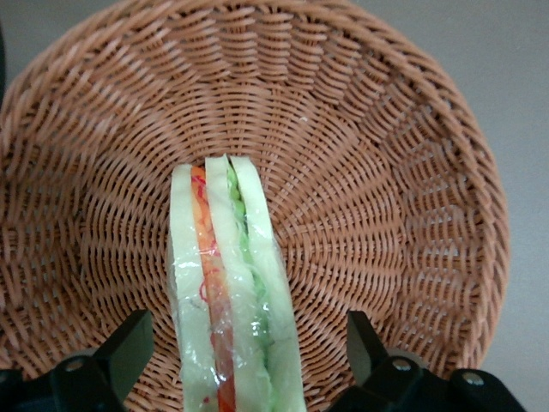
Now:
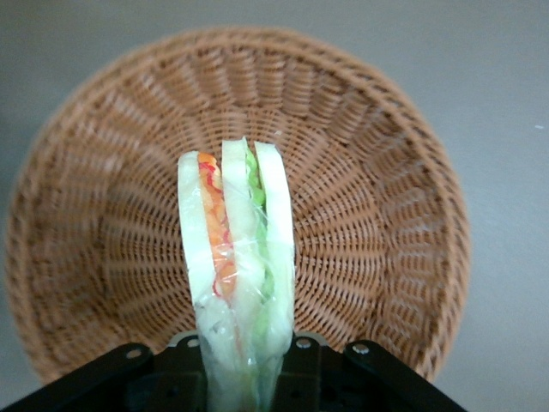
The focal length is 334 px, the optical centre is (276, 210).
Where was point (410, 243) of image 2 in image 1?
[434, 266]
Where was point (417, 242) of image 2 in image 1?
[443, 267]
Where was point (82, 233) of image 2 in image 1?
[60, 201]
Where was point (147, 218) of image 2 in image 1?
[138, 195]
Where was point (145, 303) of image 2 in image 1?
[123, 291]
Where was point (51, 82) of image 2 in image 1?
[45, 17]
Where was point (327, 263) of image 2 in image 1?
[337, 275]
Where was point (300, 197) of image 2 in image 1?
[319, 197]
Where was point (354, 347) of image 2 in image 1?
on the gripper
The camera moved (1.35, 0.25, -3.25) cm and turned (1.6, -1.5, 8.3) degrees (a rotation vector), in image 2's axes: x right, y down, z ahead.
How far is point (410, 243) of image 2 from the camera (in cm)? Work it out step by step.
In image 1: (434, 266)
Lens distortion: small
Corrected for the turn = (434, 266) rotated by (-1.6, 1.5, -8.3) degrees = (453, 252)
Shift in x = 453 - 410 = 43 px
Pixels from centre = 453 - 276 = 177 px
Depth = (focal length · move right - pixels from centre · move ahead) / shift = (334 · 1.35 - 177 · (-3.25)) / 43 = (450.9 - (-575.25)) / 43 = 1026.15 / 43 = 23.9 cm
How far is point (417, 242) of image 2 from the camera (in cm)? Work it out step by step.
In image 1: (443, 267)
Lens distortion: small
Corrected for the turn = (443, 267) rotated by (-1.6, 1.5, -8.3) degrees = (462, 252)
Shift in x = 462 - 417 = 45 px
Pixels from centre = 462 - 276 = 186 px
Depth = (focal length · move right - pixels from centre · move ahead) / shift = (334 · 1.35 - 186 · (-3.25)) / 45 = (450.9 - (-604.5)) / 45 = 1055.4 / 45 = 23.5 cm
